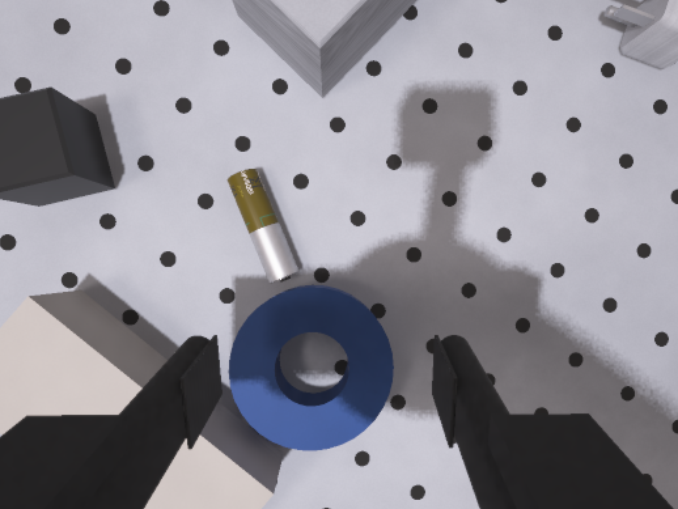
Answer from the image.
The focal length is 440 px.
Prompt: What depth would a depth sensor at the camera report for the plug at (670, 18)? Answer in centimetres. A rough figure will do.
Response: 18 cm.

Prompt: Pixel (248, 473) or pixel (433, 305): which one is farther away from the camera?
Response: Pixel (433, 305).

Prompt: The block at (101, 377) to the plug at (670, 18), how far? Answer in centimetres. A rough figure will do.
Response: 27 cm.

Prompt: In this picture, how far from the camera is the battery at (262, 225)? Answer in centimetres. A rough figure will do.
Response: 19 cm.

